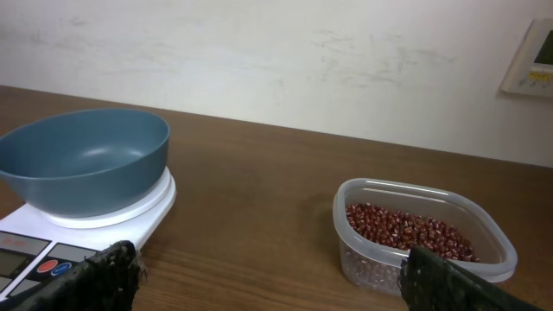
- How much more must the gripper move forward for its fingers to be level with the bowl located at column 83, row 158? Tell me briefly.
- Still 10.3 in.
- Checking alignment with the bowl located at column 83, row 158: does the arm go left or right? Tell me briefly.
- left
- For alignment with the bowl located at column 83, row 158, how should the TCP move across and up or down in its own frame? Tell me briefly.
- Move 10.1 in left and 3.4 in down.
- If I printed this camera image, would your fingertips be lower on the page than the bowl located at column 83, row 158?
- Yes.
